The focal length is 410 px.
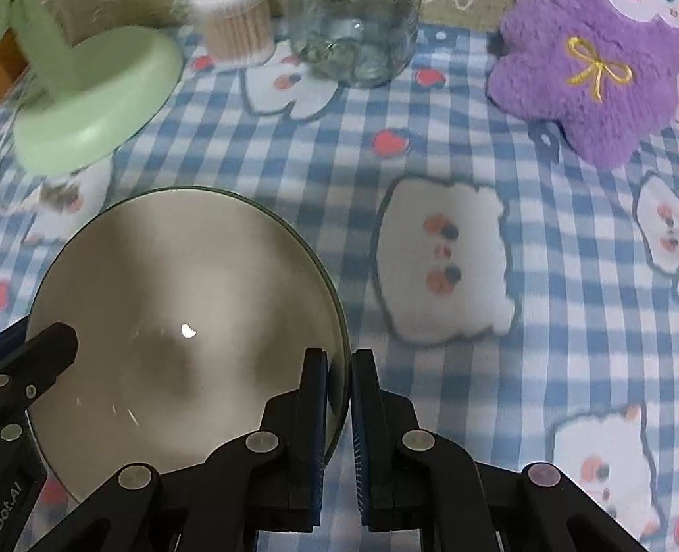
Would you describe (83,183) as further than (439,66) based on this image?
No

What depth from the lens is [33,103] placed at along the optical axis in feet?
0.846

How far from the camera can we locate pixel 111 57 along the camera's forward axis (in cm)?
26.8

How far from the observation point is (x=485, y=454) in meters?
0.175

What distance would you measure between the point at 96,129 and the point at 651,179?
0.413m

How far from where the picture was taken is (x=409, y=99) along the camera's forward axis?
0.852 feet

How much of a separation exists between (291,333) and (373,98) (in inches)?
7.27

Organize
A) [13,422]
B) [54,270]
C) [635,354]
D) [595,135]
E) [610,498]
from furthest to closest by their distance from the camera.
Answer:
[595,135], [635,354], [610,498], [54,270], [13,422]

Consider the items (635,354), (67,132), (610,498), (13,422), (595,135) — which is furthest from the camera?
(67,132)

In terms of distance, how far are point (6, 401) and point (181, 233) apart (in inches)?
3.85

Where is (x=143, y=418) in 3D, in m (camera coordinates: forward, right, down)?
(0.153, -0.084, 0.062)

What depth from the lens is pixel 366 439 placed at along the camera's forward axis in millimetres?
83

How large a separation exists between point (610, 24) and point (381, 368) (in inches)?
9.16

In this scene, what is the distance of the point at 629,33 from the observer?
15.6 centimetres

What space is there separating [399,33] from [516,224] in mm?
143

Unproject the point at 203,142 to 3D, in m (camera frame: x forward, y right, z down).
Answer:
(0.252, -0.092, -0.089)

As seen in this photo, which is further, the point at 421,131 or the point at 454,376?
the point at 421,131

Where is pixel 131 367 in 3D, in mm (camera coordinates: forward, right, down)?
(159, -91, 41)

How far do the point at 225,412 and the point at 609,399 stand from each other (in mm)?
198

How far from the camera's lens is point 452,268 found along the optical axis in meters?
0.211

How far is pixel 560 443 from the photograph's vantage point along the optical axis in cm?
17.4

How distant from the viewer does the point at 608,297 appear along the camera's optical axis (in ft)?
0.663

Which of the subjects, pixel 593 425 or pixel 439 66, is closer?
pixel 593 425
